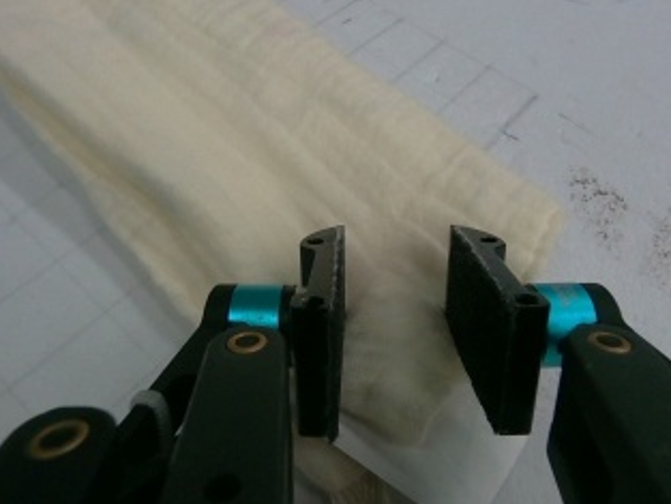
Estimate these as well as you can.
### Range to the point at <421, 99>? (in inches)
Estimated at 6.0 inches.

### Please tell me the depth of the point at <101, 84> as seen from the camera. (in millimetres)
About 142 millimetres from the camera.

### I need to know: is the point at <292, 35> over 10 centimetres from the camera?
yes

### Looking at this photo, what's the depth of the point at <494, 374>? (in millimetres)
Somewhere near 74 millimetres.

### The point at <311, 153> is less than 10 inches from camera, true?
yes

